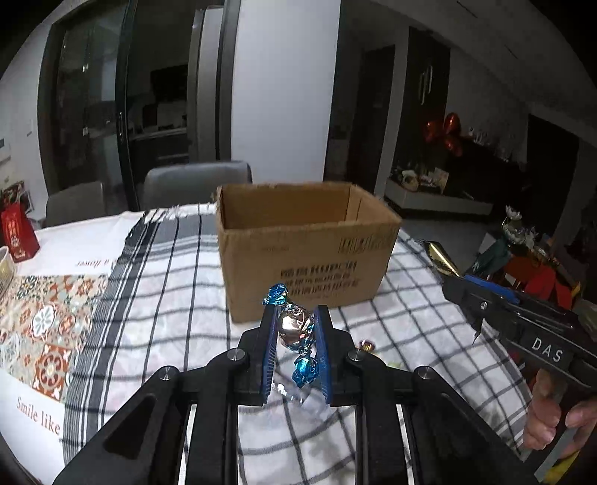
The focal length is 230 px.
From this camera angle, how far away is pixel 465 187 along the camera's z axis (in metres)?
2.421

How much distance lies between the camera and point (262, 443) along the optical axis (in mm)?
179

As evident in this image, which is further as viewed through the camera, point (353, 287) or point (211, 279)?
point (211, 279)

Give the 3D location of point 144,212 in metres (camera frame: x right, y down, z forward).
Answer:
(-0.455, -0.124, 0.577)

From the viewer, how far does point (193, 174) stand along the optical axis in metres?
0.640

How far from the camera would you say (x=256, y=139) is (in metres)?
1.222

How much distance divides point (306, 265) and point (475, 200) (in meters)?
3.271

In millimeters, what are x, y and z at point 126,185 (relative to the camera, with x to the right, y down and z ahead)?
(-1178, -477, 1226)

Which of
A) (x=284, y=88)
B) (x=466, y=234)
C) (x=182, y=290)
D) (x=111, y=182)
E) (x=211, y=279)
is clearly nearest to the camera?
(x=182, y=290)

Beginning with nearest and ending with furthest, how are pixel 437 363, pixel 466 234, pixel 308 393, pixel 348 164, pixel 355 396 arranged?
1. pixel 355 396
2. pixel 308 393
3. pixel 437 363
4. pixel 466 234
5. pixel 348 164

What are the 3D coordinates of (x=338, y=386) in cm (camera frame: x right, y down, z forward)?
(1.4, 4.4, 6.6)

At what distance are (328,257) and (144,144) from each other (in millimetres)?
3533

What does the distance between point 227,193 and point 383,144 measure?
104.88 inches

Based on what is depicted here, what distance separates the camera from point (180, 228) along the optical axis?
0.513 meters

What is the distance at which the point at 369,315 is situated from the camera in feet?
1.116

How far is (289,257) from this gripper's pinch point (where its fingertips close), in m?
0.132

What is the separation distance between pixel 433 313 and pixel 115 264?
25.20 inches

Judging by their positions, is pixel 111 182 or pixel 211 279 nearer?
pixel 211 279

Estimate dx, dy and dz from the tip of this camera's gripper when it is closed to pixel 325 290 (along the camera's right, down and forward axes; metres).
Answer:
(0.042, 0.016, 0.182)

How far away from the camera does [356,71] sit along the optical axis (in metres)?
2.535

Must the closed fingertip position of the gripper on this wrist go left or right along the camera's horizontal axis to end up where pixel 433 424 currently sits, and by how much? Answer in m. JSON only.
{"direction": "right", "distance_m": 0.041}

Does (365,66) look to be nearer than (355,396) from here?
No

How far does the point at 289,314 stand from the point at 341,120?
368.2 centimetres

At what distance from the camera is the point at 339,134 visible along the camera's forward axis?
125.29 inches

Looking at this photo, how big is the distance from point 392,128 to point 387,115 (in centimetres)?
20.6

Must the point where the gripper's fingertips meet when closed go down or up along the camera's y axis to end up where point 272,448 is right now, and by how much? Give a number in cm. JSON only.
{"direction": "down", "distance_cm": 16.9}

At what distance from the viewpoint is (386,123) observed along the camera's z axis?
7.419ft
